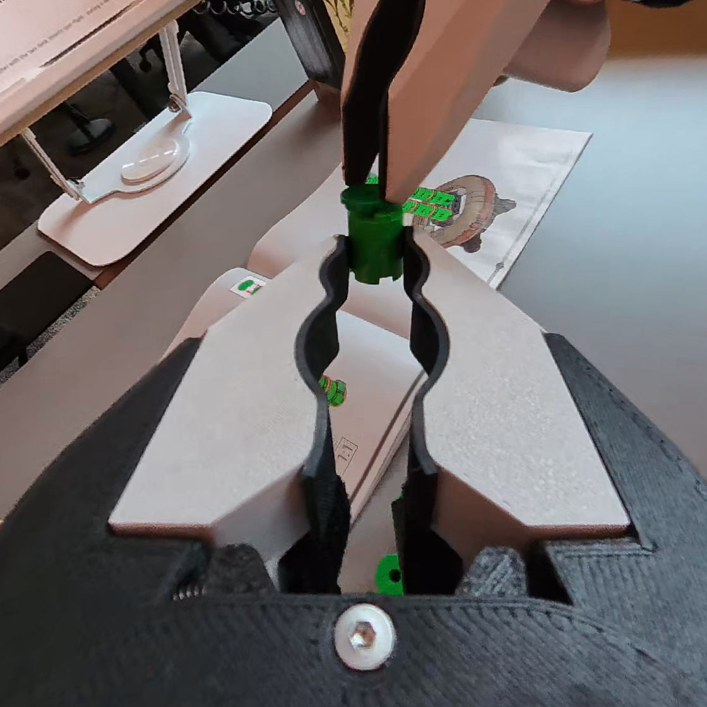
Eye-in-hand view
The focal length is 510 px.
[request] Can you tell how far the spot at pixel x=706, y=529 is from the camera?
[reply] 2.5 inches.
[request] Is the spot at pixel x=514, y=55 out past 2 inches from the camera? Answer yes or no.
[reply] Yes.
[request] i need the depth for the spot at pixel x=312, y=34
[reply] 14.9 inches.
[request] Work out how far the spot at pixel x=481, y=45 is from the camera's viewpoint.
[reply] 3.9 inches.
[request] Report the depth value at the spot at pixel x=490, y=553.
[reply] 2.5 inches.
